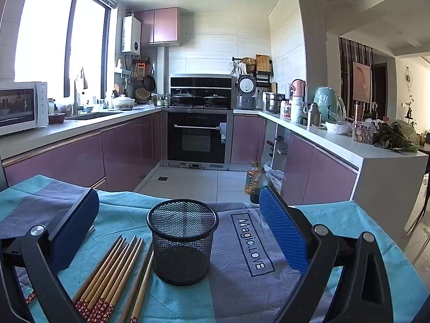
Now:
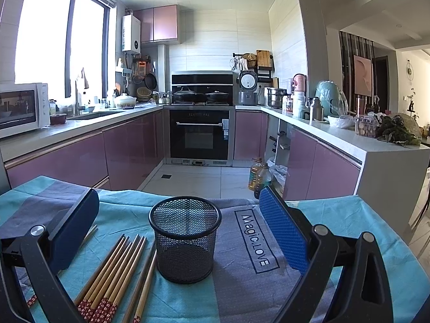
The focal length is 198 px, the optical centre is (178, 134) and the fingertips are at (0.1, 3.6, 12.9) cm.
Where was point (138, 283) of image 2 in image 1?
[135, 284]
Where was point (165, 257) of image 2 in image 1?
[162, 259]
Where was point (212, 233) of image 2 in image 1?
[209, 236]
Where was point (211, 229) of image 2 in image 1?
[208, 231]
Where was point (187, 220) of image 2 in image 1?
[184, 223]
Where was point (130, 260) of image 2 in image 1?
[127, 261]
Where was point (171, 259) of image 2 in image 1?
[167, 260]
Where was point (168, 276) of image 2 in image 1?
[164, 278]
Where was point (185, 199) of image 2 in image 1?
[183, 202]
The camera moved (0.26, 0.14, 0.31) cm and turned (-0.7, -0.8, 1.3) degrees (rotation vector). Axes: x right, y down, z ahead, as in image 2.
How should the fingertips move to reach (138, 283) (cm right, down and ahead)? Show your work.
In image 1: (135, 284)
Lens distortion: too large to triangulate
Estimated depth ≈ 20.2 cm
Right of the camera ≈ -5.2 cm
Down from the camera ≈ 19.5 cm
From the fingertips = (right, down, depth) - fingertips = (-5.2, 19.5, 20.2) - (0.1, 3.6, 12.9) = (-5.3, 15.9, 7.3) cm
Between the fingers? no
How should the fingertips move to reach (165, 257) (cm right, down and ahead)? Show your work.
In image 1: (162, 259)
Lens distortion: too large to triangulate
Estimated depth ≈ 20.6 cm
Right of the camera ≈ -1.6 cm
Down from the camera ≈ 14.8 cm
From the fingertips = (right, down, depth) - fingertips = (-1.6, 14.8, 20.6) - (0.1, 3.6, 12.9) = (-1.7, 11.2, 7.7) cm
Between the fingers? no
